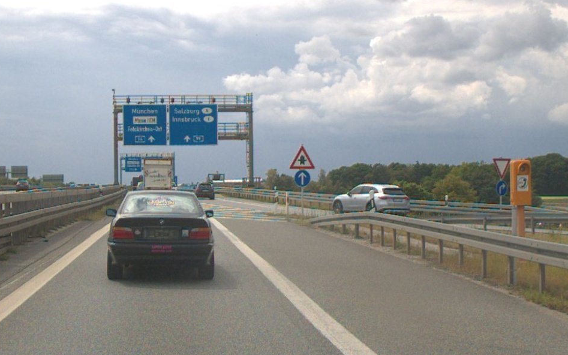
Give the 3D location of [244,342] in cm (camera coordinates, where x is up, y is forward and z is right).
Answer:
(-149, 920, -38)

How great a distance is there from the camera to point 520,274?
52.1 ft

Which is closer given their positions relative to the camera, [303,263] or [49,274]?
[49,274]

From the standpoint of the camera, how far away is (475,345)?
9282 mm

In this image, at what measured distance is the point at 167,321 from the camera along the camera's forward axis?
1049cm

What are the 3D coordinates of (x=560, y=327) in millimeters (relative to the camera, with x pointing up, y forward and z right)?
(-1537, 10763, 2962)

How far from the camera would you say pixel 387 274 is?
644 inches

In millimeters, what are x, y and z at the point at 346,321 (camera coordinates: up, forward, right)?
(-1509, 10764, 678)

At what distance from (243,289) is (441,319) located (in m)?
3.38

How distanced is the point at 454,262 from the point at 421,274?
104 inches

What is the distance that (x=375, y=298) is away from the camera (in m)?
12.9

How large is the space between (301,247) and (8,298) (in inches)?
429

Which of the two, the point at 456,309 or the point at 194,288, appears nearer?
the point at 456,309

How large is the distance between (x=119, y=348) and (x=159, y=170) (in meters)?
64.9

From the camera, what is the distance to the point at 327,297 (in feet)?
42.4

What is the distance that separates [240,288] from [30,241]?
36.0 ft

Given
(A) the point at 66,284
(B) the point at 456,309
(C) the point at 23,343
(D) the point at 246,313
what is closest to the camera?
(C) the point at 23,343

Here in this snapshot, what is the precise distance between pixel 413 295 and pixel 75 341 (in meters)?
5.77

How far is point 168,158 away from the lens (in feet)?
241

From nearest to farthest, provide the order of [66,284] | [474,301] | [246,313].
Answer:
[246,313] < [474,301] < [66,284]

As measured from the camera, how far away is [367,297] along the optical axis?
12954mm

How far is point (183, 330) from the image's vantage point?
9856mm

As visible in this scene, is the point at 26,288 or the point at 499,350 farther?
the point at 26,288
